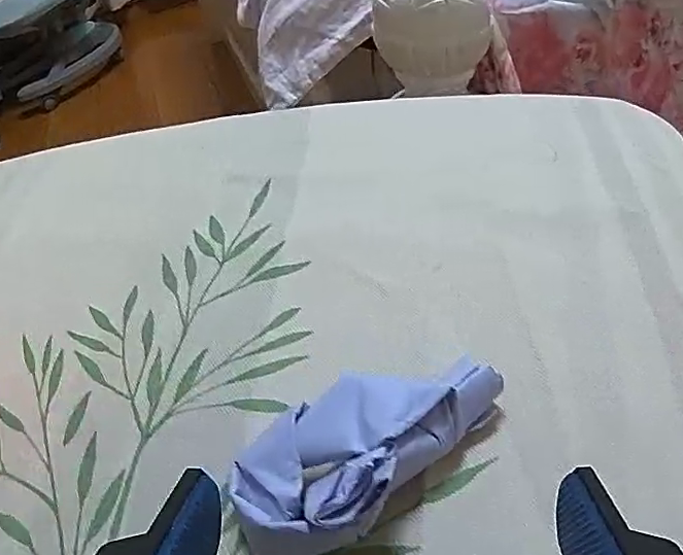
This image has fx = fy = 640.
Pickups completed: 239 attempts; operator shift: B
Operator: what is distance between the surface at (520, 99) and the crumpled pale blue cloth at (357, 461)
Roughly is fine.
Robot: 209 millimeters
Operator: What's the distance to the surface at (216, 28) from the camera position? Roughly is fine.
Robot: 2041 millimeters
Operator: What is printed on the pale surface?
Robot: Green leafy branches
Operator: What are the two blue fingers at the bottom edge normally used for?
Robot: They are normally used for gripping and picking up objects.
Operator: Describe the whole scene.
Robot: A bunched, pale blue-lavender item lies on a whitish surface printed with green leafy stems, with two dark blue gripper fingers at the bottom edge. Behind it are a wooden floor, a wheeled base, some pale fabric, a cream rounded object and pink-red patterned material.
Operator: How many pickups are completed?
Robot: 239 attempts
